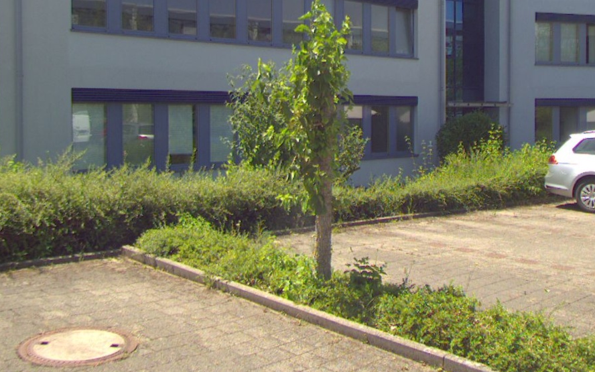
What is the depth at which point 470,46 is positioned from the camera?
25.9 meters

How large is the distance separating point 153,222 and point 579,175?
26.9 feet

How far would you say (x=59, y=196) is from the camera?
7050 millimetres

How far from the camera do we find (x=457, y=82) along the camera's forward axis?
2508 cm

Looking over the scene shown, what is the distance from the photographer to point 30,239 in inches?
266

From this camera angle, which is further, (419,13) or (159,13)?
(419,13)

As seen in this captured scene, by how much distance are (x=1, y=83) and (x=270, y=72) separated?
10.6 m

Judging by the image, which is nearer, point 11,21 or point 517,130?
point 11,21

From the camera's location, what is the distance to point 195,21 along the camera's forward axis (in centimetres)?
1693

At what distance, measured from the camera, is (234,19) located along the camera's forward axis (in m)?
17.8

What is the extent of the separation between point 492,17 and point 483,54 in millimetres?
1391

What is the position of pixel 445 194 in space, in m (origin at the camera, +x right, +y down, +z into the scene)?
(2.50, 0.12, 11.30)

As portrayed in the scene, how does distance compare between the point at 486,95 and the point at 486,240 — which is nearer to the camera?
the point at 486,240

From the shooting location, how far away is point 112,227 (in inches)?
286

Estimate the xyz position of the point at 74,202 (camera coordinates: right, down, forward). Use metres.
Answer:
(-2.34, 0.16, 6.99)

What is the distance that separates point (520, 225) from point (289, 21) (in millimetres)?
10979

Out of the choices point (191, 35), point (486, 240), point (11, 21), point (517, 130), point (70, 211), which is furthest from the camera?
point (517, 130)

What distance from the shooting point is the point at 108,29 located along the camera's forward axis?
15.3m

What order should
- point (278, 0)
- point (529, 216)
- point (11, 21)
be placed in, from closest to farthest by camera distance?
point (529, 216) → point (11, 21) → point (278, 0)

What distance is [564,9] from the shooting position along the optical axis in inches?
1001

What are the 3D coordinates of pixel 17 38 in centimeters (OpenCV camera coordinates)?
(-587, -298, 1367)

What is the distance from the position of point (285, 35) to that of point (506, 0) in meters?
10.2

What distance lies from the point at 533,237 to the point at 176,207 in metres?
4.76
